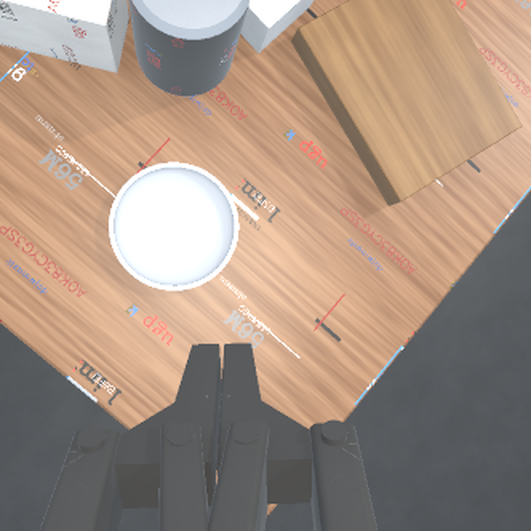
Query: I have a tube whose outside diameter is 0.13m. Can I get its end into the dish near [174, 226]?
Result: no
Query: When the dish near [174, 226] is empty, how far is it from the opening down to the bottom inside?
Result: around 0.01m
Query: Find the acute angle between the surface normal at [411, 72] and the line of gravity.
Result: around 0 degrees
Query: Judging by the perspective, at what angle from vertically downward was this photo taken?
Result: around 8 degrees
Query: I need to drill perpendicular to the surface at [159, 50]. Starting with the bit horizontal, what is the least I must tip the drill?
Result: around 0 degrees
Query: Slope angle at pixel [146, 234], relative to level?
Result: around 0 degrees
